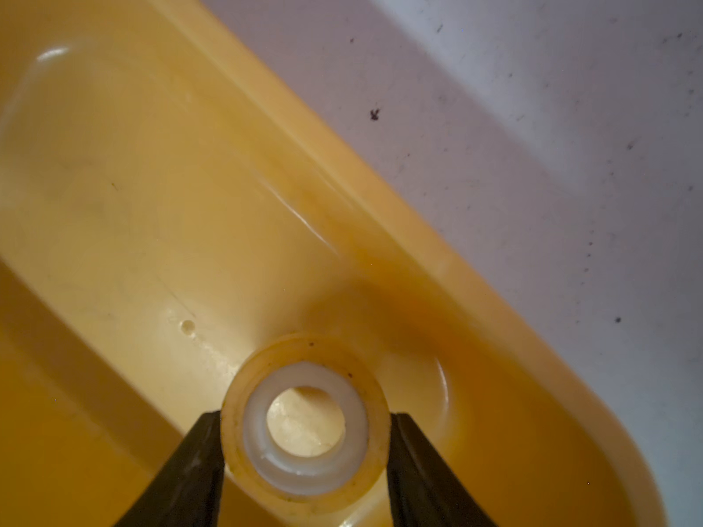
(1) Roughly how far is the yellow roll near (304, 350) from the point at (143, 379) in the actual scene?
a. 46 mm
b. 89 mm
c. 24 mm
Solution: b
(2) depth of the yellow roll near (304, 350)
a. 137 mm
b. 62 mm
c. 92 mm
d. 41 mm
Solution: c
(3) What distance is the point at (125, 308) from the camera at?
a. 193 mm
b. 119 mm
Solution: b
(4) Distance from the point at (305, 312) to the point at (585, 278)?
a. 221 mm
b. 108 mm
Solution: b
